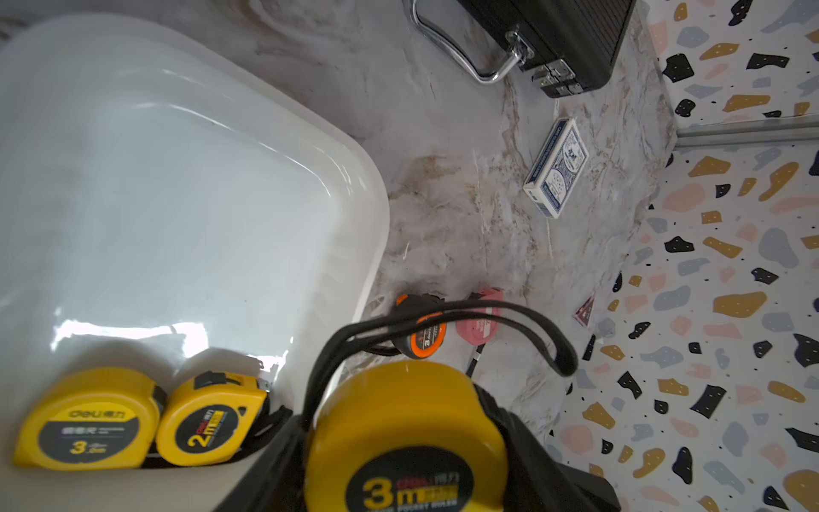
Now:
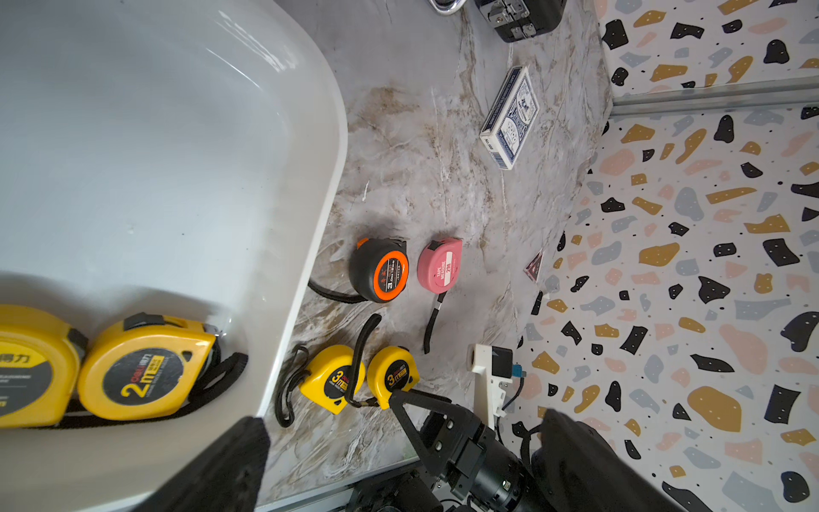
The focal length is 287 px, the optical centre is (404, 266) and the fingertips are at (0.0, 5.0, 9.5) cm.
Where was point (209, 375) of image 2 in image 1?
[259, 424]
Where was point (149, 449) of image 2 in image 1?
[207, 494]
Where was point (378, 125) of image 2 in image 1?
[420, 190]
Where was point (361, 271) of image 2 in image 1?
[399, 330]
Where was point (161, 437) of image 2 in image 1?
[218, 478]
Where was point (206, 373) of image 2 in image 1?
[257, 422]
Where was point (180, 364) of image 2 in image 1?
[236, 417]
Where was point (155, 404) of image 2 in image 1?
[214, 452]
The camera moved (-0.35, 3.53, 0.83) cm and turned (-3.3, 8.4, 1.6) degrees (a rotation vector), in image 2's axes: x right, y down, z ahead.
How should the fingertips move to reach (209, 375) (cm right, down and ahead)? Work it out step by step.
In image 1: (259, 424)
Lens distortion: small, but non-square pixels can throw off triangulation
Estimated depth ~ 20.3 cm
Right of the camera ~ -13.8 cm
Down from the camera ~ 7.2 cm
Offset = (right, down, depth) - fingertips = (-13.8, 7.2, 20.3) - (0.0, 5.0, 9.5) = (-13.8, 2.2, 10.8) cm
Would the fingertips close on that exact spot? no
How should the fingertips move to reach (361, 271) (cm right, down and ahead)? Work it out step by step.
In image 1: (399, 330)
Lens distortion: small, but non-square pixels can throw off triangulation
Estimated depth ~ 25.4 cm
Right of the camera = (x - centre x) * depth / focal length = (361 - 404) * 25.4 / 287 = -3.8 cm
Down from the camera = (y - centre y) * depth / focal length = (271 - 266) * 25.4 / 287 = 0.4 cm
Offset = (right, down, depth) - fingertips = (-3.8, 0.4, 25.4) - (0.0, 5.0, 9.5) = (-3.8, -4.6, 15.9) cm
Would the fingertips close on that exact spot? no
